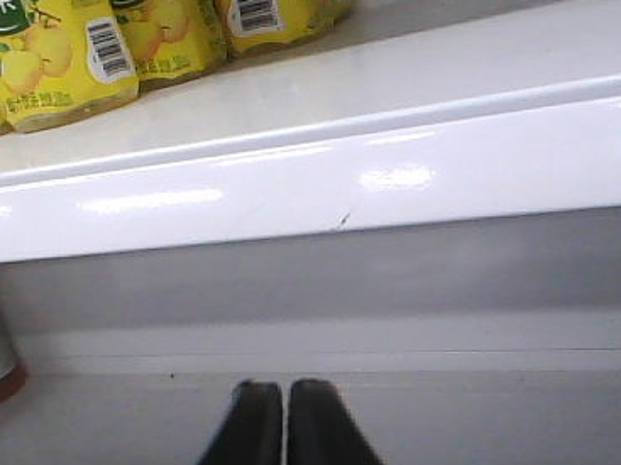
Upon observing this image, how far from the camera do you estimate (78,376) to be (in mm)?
856

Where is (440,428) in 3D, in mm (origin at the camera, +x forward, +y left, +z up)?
(620, -96, -146)

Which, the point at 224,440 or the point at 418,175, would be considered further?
the point at 418,175

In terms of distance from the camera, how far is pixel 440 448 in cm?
59.7

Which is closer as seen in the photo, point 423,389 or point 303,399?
point 303,399

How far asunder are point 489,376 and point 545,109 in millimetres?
469

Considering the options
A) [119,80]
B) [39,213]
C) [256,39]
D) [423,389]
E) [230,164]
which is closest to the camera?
[230,164]

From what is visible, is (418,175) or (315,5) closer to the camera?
(418,175)

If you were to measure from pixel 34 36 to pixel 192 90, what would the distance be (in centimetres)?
7.8

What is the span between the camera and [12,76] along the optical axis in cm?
40.1

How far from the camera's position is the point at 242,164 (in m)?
0.268

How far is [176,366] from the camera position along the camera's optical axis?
31.47 inches

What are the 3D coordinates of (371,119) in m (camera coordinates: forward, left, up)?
(0.254, -0.019, 0.034)

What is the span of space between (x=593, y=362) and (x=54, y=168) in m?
0.462

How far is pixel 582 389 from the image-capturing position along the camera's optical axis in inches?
24.48

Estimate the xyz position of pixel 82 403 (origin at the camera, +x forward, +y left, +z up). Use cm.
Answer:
(79.9, 22.0, -16.6)

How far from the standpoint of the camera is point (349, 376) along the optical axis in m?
0.714

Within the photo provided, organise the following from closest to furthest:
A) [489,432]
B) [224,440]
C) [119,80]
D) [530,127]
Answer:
[224,440], [530,127], [119,80], [489,432]

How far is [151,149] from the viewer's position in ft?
0.969

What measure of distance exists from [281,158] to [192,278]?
501mm

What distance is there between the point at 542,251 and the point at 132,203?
0.399 m

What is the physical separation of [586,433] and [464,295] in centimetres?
13.5

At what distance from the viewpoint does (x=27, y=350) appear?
2.873 feet
